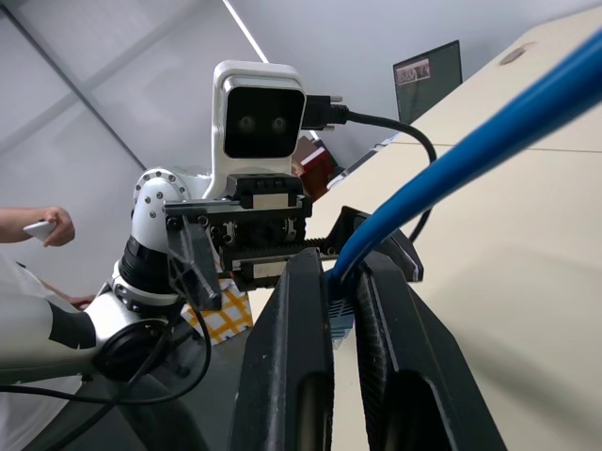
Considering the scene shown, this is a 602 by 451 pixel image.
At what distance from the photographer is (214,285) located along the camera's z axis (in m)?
0.13

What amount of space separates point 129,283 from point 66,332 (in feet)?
0.21

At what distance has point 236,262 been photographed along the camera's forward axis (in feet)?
0.58

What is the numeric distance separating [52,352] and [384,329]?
1.034ft

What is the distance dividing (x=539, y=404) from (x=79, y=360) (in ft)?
1.07

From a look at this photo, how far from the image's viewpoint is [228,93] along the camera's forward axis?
167 mm

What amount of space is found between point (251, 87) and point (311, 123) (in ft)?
0.14

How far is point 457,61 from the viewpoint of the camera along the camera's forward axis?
84.4cm

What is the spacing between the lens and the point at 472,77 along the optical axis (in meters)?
0.70

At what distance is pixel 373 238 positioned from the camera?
69 millimetres

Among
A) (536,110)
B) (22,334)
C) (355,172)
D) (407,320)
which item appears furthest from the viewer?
(355,172)

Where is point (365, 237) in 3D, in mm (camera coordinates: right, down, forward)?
(13, 2, 70)

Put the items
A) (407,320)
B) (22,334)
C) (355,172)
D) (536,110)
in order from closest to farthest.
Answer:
(536,110) < (407,320) < (22,334) < (355,172)

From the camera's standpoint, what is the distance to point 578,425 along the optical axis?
0.18 meters

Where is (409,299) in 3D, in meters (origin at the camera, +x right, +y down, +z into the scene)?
(0.021, 0.014, 0.071)

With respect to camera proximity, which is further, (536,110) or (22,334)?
(22,334)

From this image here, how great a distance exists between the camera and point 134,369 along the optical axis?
0.31 metres

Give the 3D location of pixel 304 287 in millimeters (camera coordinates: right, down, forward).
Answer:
(2, 12, 73)

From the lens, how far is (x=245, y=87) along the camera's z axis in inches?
6.62

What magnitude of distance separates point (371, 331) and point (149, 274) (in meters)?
0.26

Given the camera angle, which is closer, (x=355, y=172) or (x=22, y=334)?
(x=22, y=334)
